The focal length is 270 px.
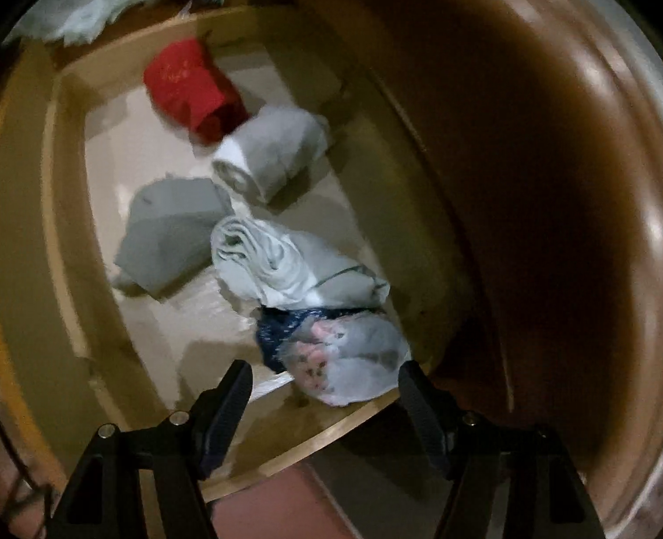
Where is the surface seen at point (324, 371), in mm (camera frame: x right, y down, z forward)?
(-3, 51, 130)

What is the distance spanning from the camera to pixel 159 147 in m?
0.187

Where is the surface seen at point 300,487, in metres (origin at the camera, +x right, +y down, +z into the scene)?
(-0.065, 0.464, 0.446)

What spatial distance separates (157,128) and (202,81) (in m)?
0.066

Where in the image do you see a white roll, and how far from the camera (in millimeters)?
[268,158], 185 millimeters

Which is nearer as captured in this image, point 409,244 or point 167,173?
point 167,173

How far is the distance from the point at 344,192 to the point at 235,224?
11.9cm

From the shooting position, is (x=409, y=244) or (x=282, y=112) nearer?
(x=282, y=112)

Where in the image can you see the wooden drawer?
(286,440)

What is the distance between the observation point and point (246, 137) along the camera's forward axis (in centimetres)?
17.6

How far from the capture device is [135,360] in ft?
0.526

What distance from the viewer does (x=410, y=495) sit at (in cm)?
17.6

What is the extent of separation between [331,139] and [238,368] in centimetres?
20.9

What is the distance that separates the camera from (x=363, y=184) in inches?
9.66

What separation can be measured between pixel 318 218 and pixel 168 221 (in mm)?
121

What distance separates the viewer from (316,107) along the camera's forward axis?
0.238 m

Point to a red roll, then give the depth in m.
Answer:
(189, 89), 0.157 m

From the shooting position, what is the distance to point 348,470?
9.73 inches

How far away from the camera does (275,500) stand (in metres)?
0.423

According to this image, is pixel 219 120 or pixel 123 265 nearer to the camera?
pixel 123 265
